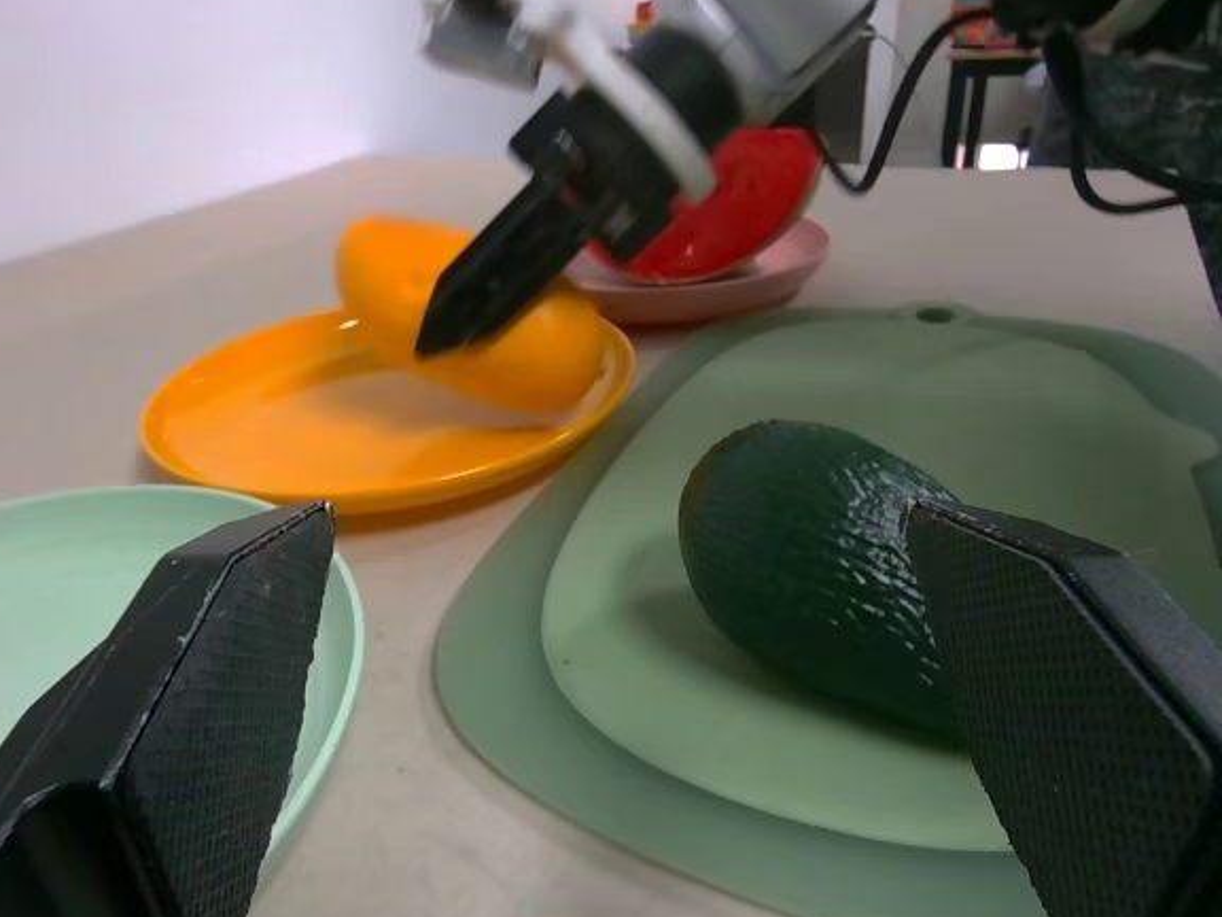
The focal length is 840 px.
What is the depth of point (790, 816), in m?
0.165
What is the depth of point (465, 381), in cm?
31.3
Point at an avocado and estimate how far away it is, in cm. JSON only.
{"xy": [794, 506], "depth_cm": 17.2}
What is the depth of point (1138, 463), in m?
0.263
